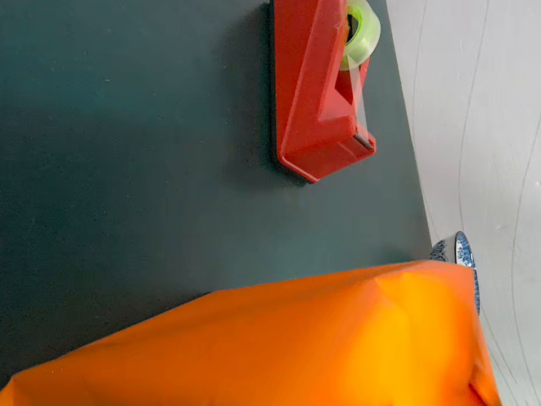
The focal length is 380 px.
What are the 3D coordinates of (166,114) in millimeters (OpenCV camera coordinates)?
(-62, -48, 224)

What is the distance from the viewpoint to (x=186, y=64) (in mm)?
246

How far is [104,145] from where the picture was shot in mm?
186

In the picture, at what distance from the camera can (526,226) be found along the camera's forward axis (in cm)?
58.9

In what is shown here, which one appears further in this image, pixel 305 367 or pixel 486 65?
pixel 486 65

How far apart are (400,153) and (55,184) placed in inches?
19.93

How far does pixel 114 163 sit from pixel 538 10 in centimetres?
66.4

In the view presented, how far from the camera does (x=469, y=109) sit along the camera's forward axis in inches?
25.07

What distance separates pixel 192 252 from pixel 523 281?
0.57 metres

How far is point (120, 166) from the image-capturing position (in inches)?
7.51

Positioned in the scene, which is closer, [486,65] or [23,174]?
[23,174]

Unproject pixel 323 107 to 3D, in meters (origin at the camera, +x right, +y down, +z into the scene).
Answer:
(0.038, -0.065, 0.291)

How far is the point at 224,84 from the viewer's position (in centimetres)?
27.4

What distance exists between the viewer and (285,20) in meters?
0.33

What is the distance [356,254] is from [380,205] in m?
0.11

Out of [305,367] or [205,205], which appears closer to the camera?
[305,367]

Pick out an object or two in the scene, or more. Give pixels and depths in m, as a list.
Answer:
- red tape dispenser (318, 79): 0.301 m

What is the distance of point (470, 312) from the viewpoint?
0.15 m
